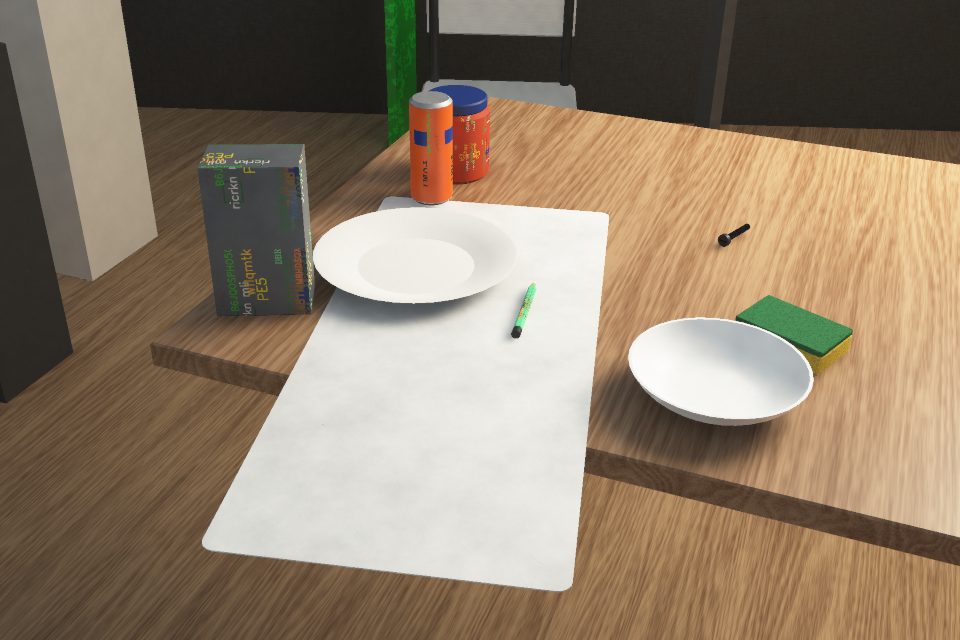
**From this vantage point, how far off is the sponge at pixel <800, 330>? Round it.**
105 centimetres

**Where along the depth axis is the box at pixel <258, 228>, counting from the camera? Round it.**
106 centimetres

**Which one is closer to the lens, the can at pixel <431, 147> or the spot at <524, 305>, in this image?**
the spot at <524, 305>

